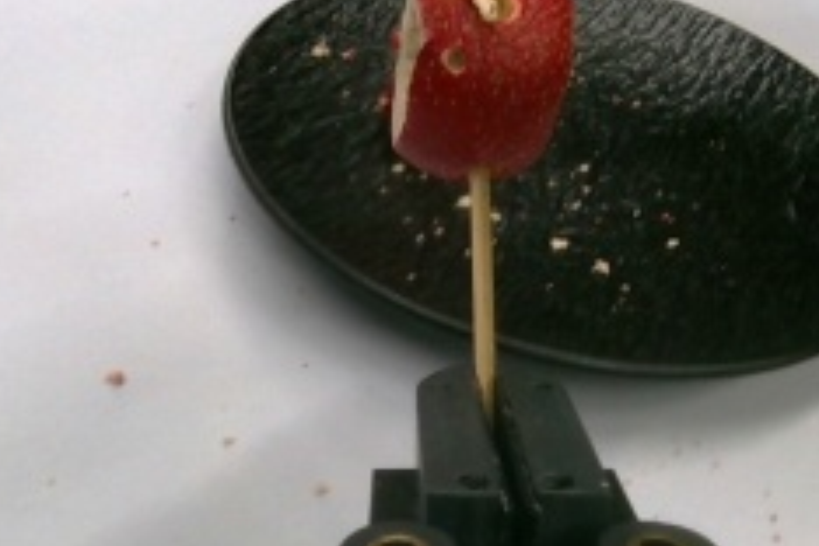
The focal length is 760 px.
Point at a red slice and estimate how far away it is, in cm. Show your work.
Position in the image: (484, 19)
Edges: (397, 71), (568, 71)
Size in the image = 568 − 397 = 171 px
True size ≈ 2.0 cm
Depth = focal length × true size / size in the image = 760 × 2.0 / 171 = 8.9 cm
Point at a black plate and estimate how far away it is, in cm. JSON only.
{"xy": [708, 218], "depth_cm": 22.8}
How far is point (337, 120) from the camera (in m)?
0.232
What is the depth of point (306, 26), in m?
0.251
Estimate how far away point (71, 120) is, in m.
0.238
